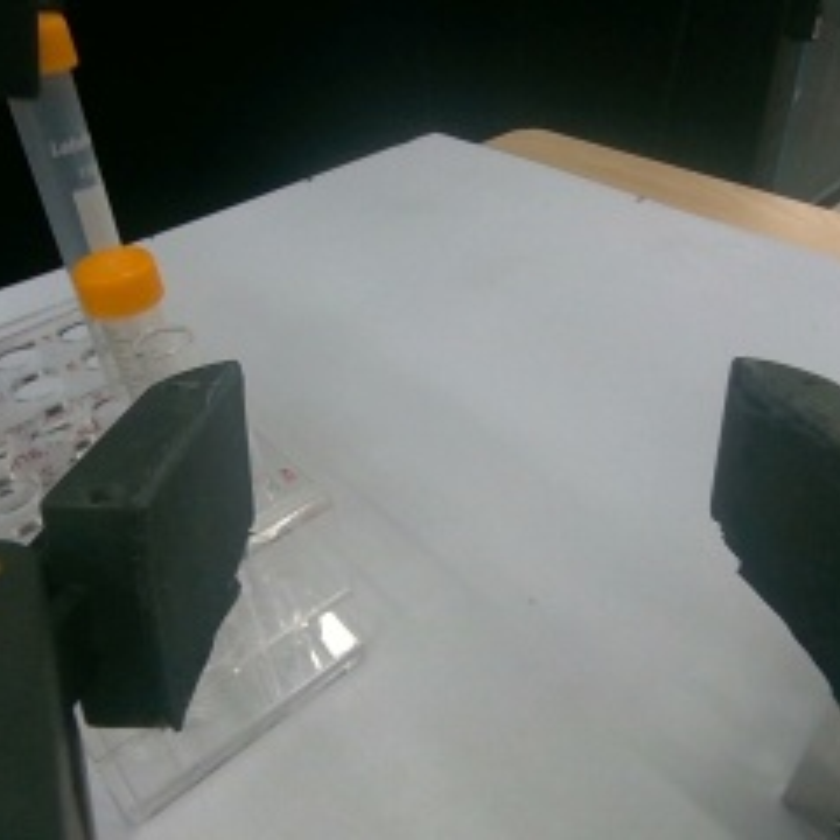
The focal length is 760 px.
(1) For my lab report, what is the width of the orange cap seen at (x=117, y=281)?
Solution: 2.0cm.
